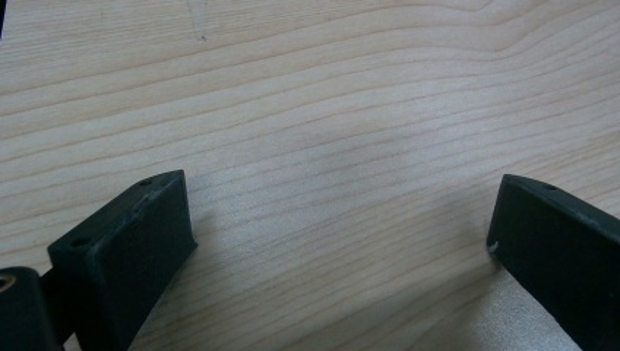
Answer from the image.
Under 4 centimeters from the camera, the point at (576, 220)?
Answer: No.
Seen from the camera, which is farther off, the point at (312, 24) or the point at (407, 318)?
Answer: The point at (312, 24).
Work out how far the point at (410, 101) is from the camera's viewpoint. No need to be exact.
Answer: 12 centimeters.
Where along the depth axis is the point at (108, 41), counting from the camera? No need to be exact.
Answer: 13 centimeters.
distance from camera to the point at (392, 88)? No need to be exact.
Answer: 12 centimeters.
Distance from the point at (410, 101) to the point at (407, 318)? No need to be exact.
Answer: 8 centimeters.
How far does the point at (209, 79) lie from the point of view of this shot? No need to be exact.
Answer: 12 centimeters.
The point at (312, 24) to the point at (392, 88), how far? No need to be exact.
Answer: 5 centimeters.
